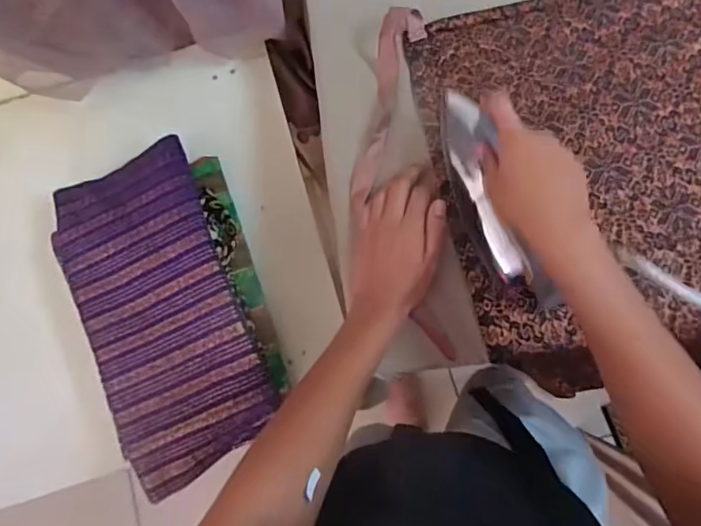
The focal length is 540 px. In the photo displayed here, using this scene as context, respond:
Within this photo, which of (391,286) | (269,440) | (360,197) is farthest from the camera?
(360,197)

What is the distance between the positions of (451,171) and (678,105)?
244 mm

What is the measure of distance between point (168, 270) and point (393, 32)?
0.353m

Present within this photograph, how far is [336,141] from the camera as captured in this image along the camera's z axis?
1.842ft

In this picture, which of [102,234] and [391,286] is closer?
[391,286]

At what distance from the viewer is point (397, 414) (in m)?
1.235

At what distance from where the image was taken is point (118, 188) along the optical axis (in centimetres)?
64.6

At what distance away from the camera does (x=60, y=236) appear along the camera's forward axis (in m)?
0.655

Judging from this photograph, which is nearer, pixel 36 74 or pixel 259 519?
pixel 259 519

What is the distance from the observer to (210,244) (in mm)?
606

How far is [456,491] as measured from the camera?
0.415 meters

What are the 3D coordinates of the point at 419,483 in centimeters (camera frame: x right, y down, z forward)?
(5.2, 15.9, 42.0)

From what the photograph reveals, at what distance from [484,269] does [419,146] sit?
0.140m

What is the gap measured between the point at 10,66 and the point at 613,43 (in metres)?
0.667

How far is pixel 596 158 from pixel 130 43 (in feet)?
1.752

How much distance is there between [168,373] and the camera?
611 mm

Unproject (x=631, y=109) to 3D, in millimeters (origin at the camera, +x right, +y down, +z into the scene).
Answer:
(290, -159, 529)

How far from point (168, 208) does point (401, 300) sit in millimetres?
297

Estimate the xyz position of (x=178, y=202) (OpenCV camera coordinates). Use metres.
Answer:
(-0.193, -0.070, 0.614)

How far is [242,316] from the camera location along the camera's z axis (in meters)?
0.607

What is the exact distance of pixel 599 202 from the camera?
52.4 centimetres

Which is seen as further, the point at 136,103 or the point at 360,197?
the point at 136,103

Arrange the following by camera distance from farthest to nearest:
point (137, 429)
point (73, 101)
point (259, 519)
point (73, 101) → point (137, 429) → point (259, 519)
